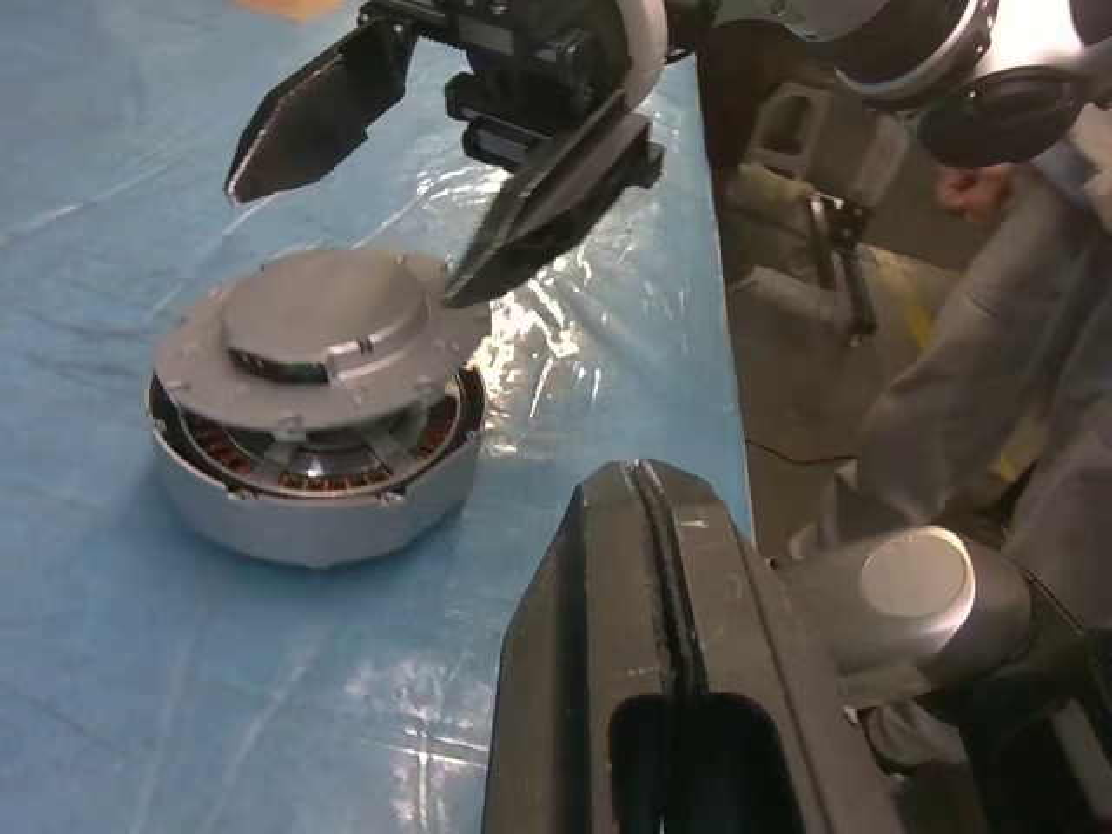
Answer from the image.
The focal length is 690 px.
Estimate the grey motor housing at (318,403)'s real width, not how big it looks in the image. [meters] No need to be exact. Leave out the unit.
0.09

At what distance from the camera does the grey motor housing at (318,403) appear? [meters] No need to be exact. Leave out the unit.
0.17

